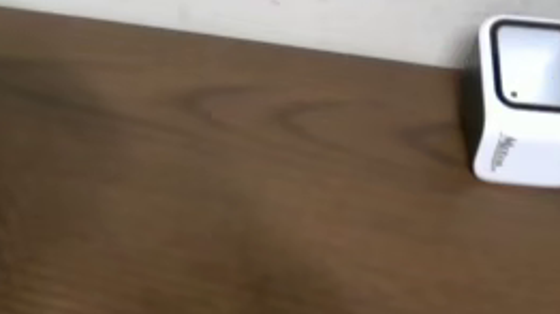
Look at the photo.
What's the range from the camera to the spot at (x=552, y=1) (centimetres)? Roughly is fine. Roughly 62 cm from the viewpoint.
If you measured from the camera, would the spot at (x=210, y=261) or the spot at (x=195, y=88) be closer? The spot at (x=210, y=261) sits closer.
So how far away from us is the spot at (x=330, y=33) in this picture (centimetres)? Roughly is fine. I'd estimate 66 cm.
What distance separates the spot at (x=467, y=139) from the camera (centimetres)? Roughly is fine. It's about 60 cm away.
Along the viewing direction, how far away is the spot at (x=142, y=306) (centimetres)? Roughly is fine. 46 cm or so.
